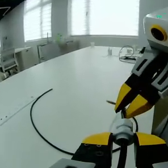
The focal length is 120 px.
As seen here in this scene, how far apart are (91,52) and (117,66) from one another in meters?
0.806

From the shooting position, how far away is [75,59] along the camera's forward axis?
1.374 metres

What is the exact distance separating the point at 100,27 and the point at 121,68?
2.013m

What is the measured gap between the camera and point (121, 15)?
85.77 inches

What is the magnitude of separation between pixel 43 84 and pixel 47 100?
215 millimetres

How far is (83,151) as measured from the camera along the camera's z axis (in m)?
0.078

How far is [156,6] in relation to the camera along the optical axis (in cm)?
162.2

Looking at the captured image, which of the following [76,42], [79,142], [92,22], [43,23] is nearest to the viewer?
[79,142]

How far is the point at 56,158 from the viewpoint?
310mm

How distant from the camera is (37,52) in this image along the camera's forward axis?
11.570 ft

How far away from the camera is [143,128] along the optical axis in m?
0.360

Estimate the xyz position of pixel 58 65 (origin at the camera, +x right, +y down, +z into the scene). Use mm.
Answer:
(-269, -180, 1198)

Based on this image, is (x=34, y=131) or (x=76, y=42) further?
(x=76, y=42)

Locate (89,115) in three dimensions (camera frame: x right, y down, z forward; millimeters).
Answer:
(20, 126, 476)

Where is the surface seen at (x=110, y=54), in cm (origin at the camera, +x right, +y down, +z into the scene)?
(32.0, -37.3, 144.1)

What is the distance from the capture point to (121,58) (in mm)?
1250

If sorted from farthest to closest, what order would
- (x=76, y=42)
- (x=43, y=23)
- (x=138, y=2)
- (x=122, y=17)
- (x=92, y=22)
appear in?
(x=43, y=23) > (x=76, y=42) > (x=92, y=22) > (x=122, y=17) > (x=138, y=2)

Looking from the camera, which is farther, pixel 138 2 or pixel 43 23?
pixel 43 23

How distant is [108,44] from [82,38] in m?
0.746

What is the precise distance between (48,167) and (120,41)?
8.325 ft

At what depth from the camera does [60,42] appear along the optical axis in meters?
2.886

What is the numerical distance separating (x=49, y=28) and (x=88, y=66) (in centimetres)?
314.7

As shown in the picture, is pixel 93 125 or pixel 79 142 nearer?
pixel 79 142
